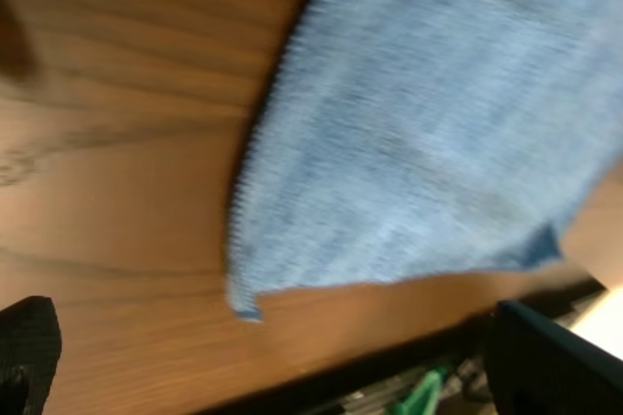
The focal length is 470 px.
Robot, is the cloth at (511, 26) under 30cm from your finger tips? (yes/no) Yes
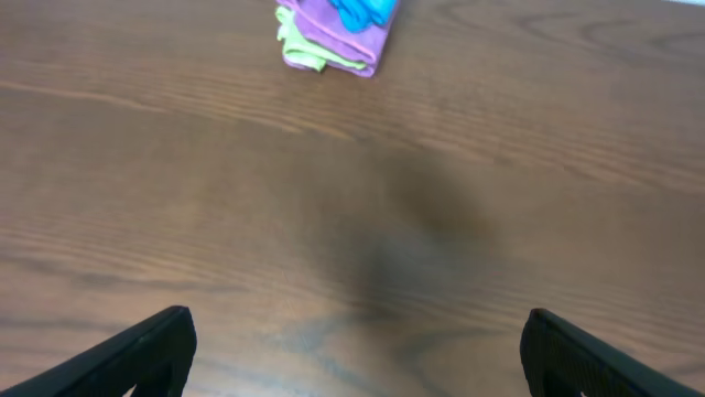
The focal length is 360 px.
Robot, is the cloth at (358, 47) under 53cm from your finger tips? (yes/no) Yes
